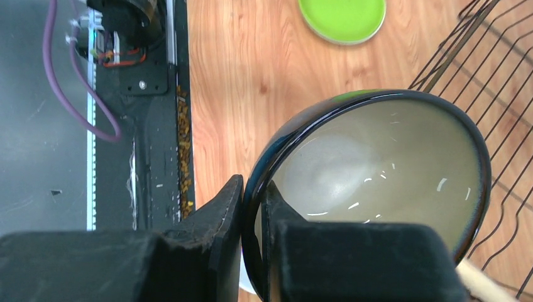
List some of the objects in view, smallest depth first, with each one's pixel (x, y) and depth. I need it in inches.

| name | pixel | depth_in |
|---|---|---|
| green plate | [347, 22] | 17.9 |
| black wire dish rack | [484, 67] | 18.7 |

